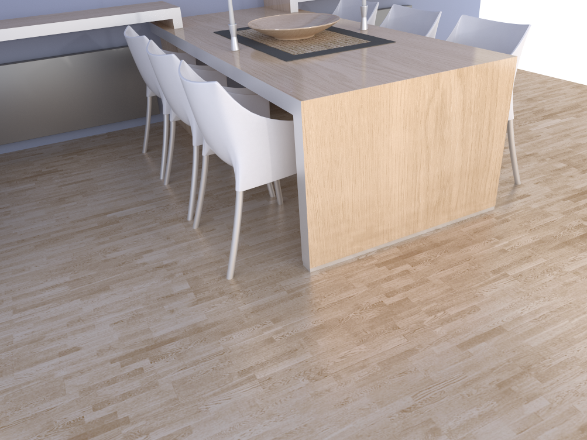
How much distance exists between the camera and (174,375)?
1.68m

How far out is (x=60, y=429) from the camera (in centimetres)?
152

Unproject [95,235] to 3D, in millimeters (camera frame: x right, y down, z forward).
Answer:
(-957, 75, 2507)

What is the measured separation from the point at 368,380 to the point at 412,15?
2.29 meters

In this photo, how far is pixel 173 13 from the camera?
3.24 metres

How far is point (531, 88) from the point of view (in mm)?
4118

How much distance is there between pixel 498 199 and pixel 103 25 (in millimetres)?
2455

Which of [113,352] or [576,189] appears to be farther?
[576,189]

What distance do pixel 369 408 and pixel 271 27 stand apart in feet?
6.99

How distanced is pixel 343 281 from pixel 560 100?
2725 millimetres

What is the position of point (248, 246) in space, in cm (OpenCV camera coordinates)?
(-20, 12, 233)

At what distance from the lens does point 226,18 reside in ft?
11.6

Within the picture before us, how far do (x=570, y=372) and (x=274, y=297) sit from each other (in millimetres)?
1026

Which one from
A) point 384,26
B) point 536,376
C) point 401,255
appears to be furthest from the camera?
point 384,26

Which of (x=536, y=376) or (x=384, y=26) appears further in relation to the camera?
(x=384, y=26)

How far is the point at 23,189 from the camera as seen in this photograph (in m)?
3.03

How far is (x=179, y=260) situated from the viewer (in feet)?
7.46

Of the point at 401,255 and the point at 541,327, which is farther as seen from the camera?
the point at 401,255

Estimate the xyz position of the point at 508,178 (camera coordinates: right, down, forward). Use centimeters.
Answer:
(114, -22, 277)

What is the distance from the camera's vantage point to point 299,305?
1.95 metres

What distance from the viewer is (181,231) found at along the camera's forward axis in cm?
249

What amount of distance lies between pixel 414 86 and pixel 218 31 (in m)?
1.56

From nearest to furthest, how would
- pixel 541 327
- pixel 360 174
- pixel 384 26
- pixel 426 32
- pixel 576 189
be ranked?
pixel 541 327 → pixel 360 174 → pixel 576 189 → pixel 426 32 → pixel 384 26
